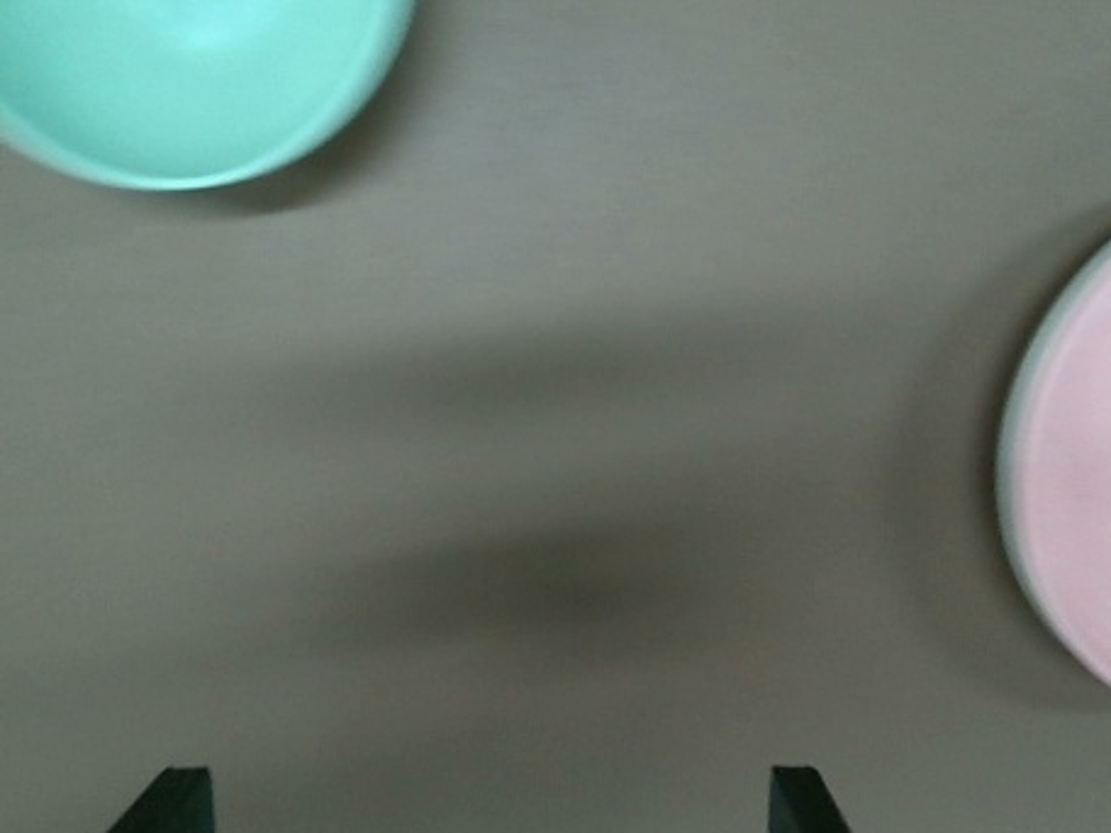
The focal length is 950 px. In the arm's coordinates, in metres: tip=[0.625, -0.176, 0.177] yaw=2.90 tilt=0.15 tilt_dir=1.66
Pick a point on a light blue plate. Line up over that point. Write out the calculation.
Light blue plate: at (164, 13)
Spot straight below the gripper: (499, 488)
Error right in the image ~ -0.099 m
Error up in the image ~ 0.161 m
Image right, in the arm's axes = (cos(yaw), sin(yaw)) = (cos(2.90), sin(2.90)) = (-0.971, 0.239)
Image up, in the arm's axes = (-sin(yaw), cos(yaw)) = (-0.239, -0.971)
Move = error right * image right + error up * image up = -0.099 * (-0.971, 0.239) + 0.161 * (-0.239, -0.971) = (0.058, -0.180) m
New position = tip + move = (0.625, -0.176) + (0.058, -0.180) = (0.683, -0.356) m
Distance to move = sqrt(0.058**2 + (-0.180)**2) = 0.189 m
Lined up to begin with (within 0.02 m)? 0.189 >= 0.02, so no
